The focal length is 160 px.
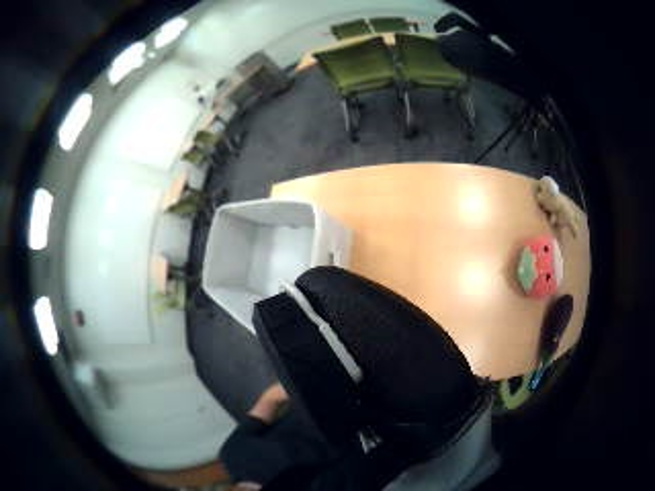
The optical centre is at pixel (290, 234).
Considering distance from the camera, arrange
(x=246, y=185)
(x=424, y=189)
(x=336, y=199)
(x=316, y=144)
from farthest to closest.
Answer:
(x=246, y=185)
(x=316, y=144)
(x=336, y=199)
(x=424, y=189)

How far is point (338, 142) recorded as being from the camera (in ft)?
3.999

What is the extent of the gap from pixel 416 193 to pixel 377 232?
12.7 cm

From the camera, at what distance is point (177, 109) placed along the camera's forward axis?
1.972 metres

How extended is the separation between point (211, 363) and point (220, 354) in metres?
0.375

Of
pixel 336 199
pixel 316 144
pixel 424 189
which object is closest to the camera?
pixel 424 189

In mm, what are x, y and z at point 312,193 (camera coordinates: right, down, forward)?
(60, -118, 438)

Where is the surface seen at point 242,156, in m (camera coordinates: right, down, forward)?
(-0.703, -1.146, 2.110)

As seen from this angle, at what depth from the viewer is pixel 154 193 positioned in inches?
76.71

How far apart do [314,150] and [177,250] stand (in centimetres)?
252.4

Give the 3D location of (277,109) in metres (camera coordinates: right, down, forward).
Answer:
(-0.202, -1.869, 1.959)

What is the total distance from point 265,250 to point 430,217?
433mm

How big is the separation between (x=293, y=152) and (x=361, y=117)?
2.407ft

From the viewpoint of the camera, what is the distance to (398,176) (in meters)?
0.312

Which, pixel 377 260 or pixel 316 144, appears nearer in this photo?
pixel 377 260

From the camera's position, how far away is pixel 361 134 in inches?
43.38

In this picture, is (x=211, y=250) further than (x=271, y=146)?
No

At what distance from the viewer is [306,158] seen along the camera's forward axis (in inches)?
54.88

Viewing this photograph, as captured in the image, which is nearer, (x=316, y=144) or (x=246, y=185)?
(x=316, y=144)

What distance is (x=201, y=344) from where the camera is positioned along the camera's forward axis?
1911mm

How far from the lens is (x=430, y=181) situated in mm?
268

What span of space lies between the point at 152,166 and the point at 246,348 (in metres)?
2.914

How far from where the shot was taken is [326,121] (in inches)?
53.25
